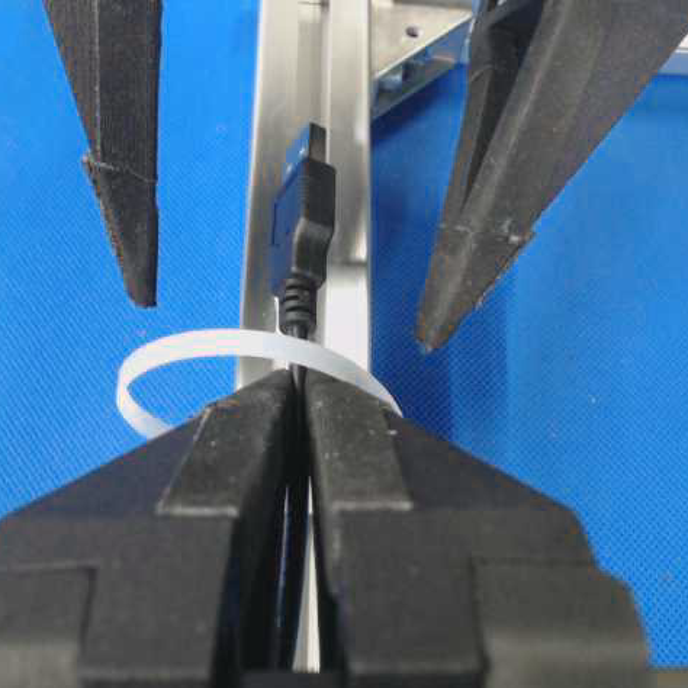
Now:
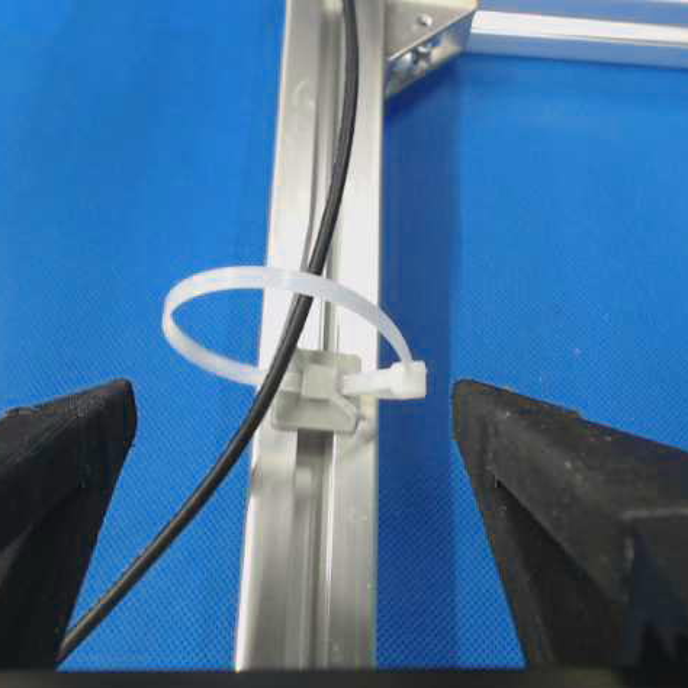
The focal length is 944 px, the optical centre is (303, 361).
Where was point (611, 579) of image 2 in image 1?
on the gripper
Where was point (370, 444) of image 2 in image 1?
hidden
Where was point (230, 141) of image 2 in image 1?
[200, 169]
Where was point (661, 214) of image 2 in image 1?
[681, 242]
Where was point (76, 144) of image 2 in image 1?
[28, 175]
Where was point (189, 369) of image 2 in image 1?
hidden
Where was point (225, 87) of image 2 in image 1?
[195, 108]
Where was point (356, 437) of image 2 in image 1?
hidden
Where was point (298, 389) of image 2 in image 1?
hidden
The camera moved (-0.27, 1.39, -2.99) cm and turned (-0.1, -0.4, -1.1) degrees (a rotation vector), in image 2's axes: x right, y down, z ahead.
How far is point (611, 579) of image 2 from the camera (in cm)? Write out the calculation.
In image 1: it moves with the camera, so can't triangulate
Estimated depth: about 9.6 cm
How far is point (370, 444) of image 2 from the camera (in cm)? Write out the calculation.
In image 1: hidden, so can't triangulate
Estimated depth: about 21.7 cm
